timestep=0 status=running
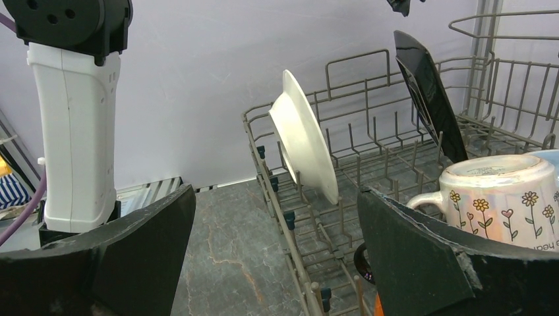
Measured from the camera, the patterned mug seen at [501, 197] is 22.8 cm away.
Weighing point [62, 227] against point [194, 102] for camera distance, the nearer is point [62, 227].
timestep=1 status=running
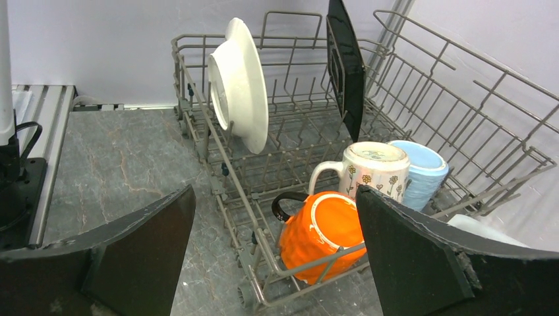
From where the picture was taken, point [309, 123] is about 65.9 cm away.
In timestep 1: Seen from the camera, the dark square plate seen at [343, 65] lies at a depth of 47.2 cm.
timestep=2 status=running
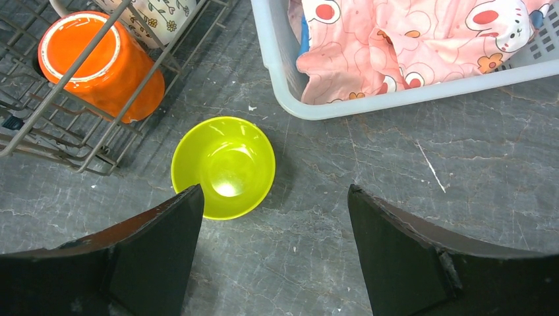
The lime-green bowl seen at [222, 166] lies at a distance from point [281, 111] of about 10.2 cm.
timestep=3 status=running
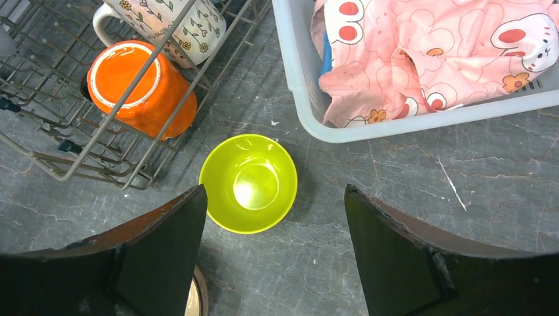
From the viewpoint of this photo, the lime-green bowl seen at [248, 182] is 36.4 cm away.
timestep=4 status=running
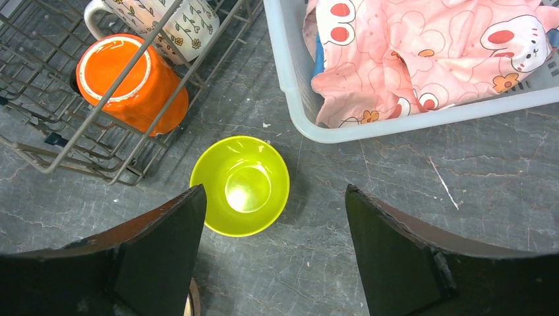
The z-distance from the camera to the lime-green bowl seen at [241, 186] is 35.9 cm.
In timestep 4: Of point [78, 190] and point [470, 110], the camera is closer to point [470, 110].
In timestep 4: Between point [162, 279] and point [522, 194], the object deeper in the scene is point [522, 194].
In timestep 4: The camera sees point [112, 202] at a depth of 38.4 cm.
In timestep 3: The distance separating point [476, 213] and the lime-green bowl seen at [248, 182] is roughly 27.3 cm.
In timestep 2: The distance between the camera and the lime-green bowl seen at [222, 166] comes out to 34.7 cm.
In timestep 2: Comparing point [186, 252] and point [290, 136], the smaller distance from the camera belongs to point [186, 252].
